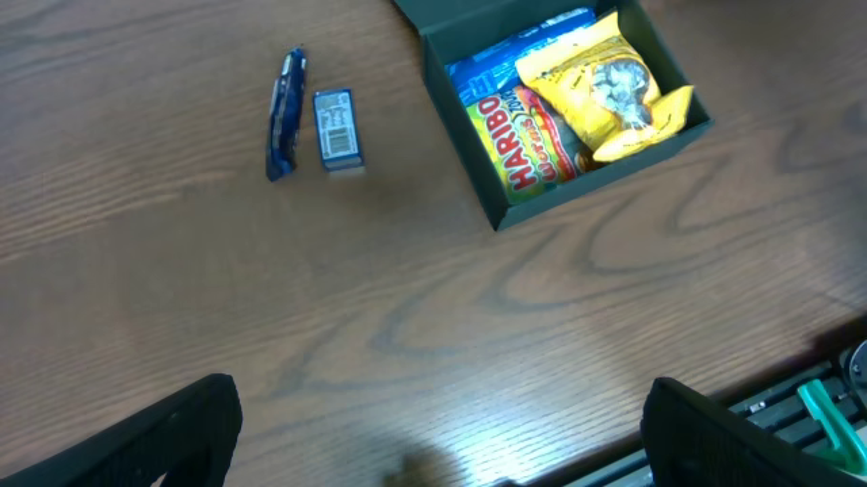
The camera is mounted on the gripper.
Right now, the dark blue snack bar seen at x=287, y=96 is 41.6 centimetres from the gripper tips.
Along the gripper's pointing direction, the blue packet seen at x=482, y=75 lies ahead of the fingertips by 38.8 centimetres.
The horizontal offset in the image from the tool tip to the blue packet seen at x=482, y=75 is 4.5 centimetres to the right.
